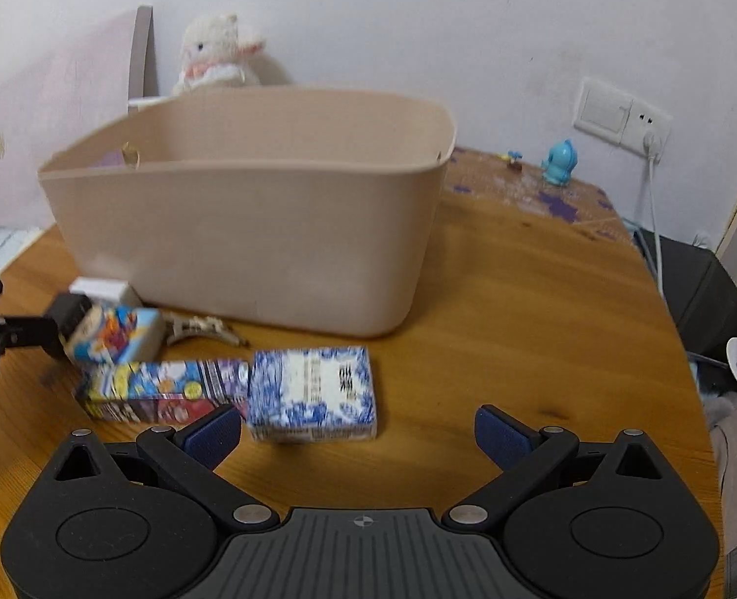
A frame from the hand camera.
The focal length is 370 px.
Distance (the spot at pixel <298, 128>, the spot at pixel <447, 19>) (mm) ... 328
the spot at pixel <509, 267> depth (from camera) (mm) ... 303
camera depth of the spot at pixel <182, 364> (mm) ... 179
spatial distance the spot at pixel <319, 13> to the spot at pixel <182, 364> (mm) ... 562
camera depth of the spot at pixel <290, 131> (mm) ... 320
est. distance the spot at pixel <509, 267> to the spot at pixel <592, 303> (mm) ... 83
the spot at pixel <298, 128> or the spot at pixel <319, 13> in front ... spot at pixel <298, 128>
